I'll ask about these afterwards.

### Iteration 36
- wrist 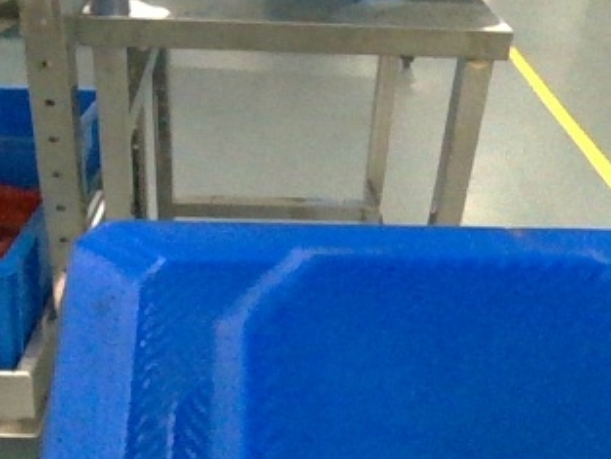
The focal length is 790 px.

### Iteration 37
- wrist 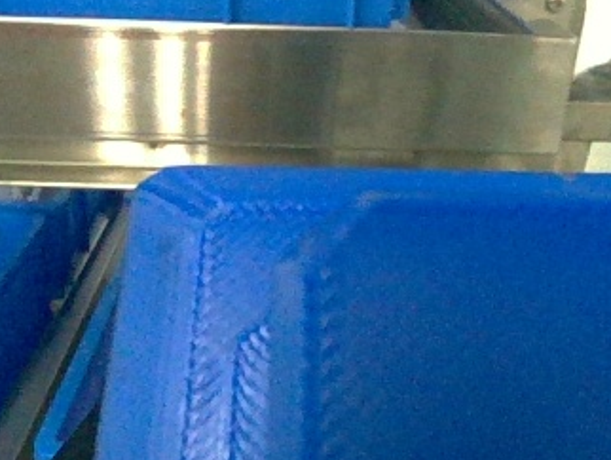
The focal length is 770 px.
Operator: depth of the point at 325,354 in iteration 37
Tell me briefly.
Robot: Estimated at 6.5 cm.
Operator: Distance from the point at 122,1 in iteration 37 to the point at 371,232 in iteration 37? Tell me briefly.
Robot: ~36.2 cm
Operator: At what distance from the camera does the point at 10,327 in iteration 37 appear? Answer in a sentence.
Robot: The camera is 93.0 cm from the point at 10,327 in iteration 37.
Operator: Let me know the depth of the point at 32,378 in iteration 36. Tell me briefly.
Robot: Approximately 101.7 cm.
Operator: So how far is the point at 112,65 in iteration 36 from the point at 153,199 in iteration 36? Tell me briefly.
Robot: Close to 78.9 cm.
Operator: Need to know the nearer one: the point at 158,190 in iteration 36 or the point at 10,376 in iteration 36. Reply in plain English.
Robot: The point at 10,376 in iteration 36, by the look of it.
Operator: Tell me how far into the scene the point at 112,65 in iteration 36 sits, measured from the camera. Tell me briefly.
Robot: Estimated at 99.5 cm.
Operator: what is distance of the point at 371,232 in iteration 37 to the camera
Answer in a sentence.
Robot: The depth is 7.0 cm.
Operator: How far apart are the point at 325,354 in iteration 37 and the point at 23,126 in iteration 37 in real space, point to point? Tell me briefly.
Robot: Straight line: 38.3 cm.
